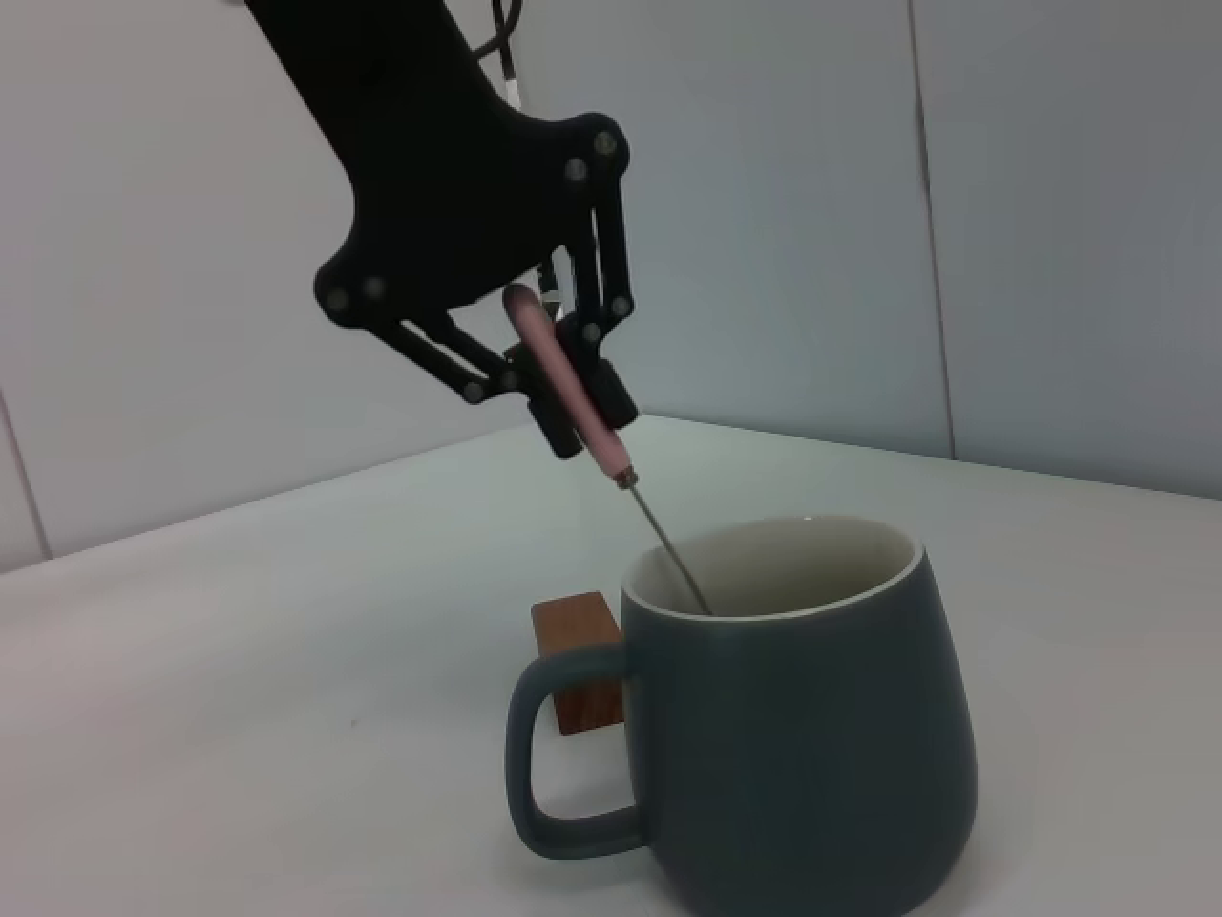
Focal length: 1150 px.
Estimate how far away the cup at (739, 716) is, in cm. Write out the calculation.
Real span ≈ 12.0 cm
Edge pixels: (508, 716), (969, 716)
Apparent span = 969 − 508 = 461 px
Distance = focal length × real span / apparent span = 1150 × 12.0 / 461 = 29.9 cm
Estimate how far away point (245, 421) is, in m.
0.866
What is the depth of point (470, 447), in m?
0.933
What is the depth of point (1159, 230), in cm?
55.2
